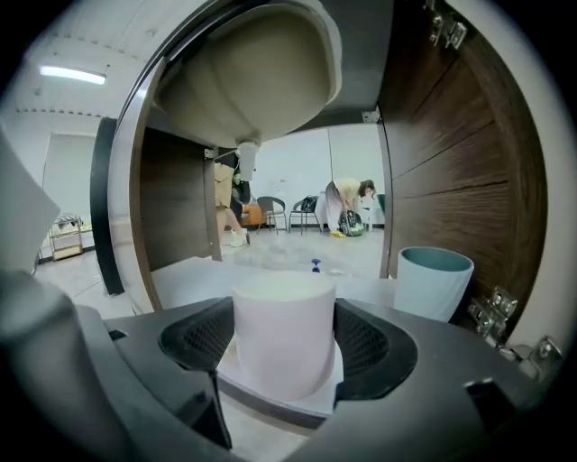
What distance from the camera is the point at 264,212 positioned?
2.366 metres

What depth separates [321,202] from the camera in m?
2.583

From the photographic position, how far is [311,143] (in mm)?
2870

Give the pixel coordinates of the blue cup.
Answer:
(434, 281)

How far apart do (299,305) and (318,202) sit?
2547 millimetres

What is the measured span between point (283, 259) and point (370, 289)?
38.45 inches

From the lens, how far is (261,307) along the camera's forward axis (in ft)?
0.256

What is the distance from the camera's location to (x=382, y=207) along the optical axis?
7.414 ft

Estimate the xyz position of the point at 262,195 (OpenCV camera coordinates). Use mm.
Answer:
(-599, -922, 3396)

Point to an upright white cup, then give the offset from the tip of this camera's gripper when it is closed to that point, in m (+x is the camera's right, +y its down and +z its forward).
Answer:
(283,326), offset (0.005, 0.006, -0.031)

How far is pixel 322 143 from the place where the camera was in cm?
280.5

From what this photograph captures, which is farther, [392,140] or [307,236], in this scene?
[307,236]

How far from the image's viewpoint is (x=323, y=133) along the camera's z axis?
2.751 meters

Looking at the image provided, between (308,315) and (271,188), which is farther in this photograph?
(271,188)

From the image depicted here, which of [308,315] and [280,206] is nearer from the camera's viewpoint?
[308,315]

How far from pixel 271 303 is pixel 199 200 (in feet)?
2.174

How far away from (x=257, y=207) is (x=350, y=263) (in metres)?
2.503

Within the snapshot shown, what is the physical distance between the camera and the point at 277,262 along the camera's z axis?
3.765 ft

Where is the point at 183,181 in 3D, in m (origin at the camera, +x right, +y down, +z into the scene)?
(-0.446, -0.216, 0.493)
